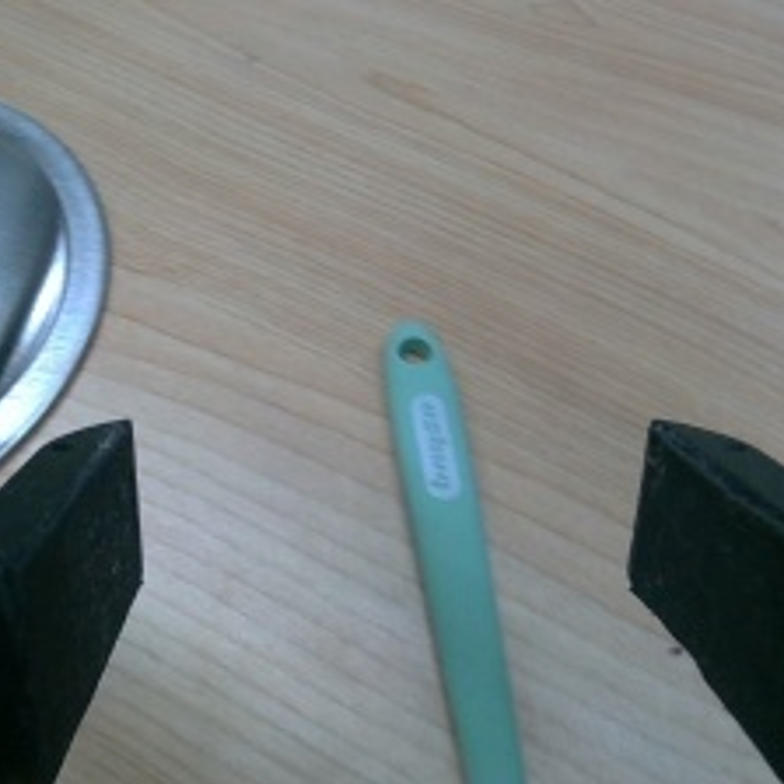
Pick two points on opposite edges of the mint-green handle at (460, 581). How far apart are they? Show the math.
True span: about 1.3 cm
Endpoints: (426, 588), (491, 576)
Apparent span = sqrt((491 - 426)^2 + (588 - 576)^2) = 66 px
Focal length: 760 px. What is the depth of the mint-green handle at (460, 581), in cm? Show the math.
Distance from the camera = focal length * true span / apparent span = 760 * 1.3 / 66 = 15.0 cm
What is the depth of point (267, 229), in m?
0.196
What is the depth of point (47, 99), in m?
0.217
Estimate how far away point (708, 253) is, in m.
0.194
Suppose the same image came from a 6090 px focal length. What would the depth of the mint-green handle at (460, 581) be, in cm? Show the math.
Distance from the camera = focal length * true span / apparent span = 6090 * 1.3 / 66 = 120.0 cm
